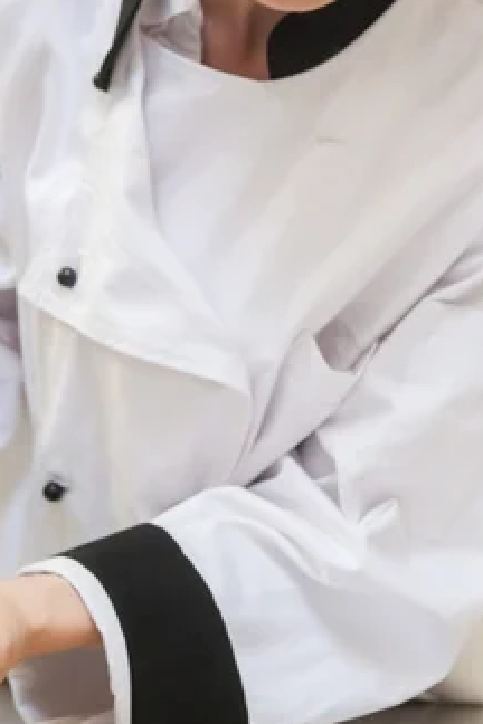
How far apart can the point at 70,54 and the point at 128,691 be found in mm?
559

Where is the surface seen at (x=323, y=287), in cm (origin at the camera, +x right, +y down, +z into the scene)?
(6, -6, 142)

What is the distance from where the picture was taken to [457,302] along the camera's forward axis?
142 centimetres

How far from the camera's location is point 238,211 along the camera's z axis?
1.47 meters

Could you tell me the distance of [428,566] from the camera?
138 centimetres

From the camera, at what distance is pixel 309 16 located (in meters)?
1.45

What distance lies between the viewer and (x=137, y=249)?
56.5 inches

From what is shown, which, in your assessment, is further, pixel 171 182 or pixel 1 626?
pixel 171 182

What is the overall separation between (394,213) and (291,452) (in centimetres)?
22

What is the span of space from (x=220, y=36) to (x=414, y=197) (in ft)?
0.78

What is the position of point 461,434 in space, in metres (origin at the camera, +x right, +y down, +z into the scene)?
(0.17, 0.06, 1.37)

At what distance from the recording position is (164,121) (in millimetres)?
1490

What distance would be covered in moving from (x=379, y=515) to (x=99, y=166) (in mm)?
376

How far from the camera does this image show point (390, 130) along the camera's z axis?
1.44m

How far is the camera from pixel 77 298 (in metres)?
1.45

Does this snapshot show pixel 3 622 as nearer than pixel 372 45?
Yes

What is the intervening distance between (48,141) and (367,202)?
29 cm

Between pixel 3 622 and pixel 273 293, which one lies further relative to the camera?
pixel 273 293

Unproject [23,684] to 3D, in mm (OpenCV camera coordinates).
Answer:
(-178, 263, 1462)

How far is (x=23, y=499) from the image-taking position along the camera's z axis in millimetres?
1592

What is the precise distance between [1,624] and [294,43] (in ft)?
1.79
